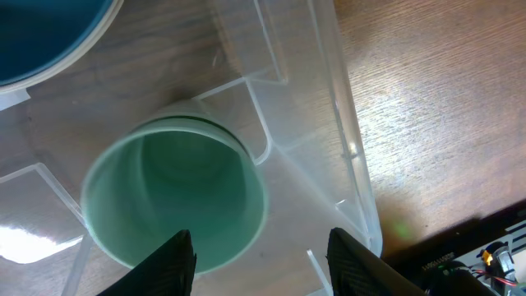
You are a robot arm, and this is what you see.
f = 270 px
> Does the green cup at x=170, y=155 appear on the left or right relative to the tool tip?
Left
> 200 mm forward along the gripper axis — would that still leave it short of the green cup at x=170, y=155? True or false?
False
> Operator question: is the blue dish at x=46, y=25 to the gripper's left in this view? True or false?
True
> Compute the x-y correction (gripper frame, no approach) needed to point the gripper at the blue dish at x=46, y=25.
Left: 13.3 cm; up: 6.9 cm
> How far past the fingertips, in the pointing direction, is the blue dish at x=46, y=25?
10.8 cm
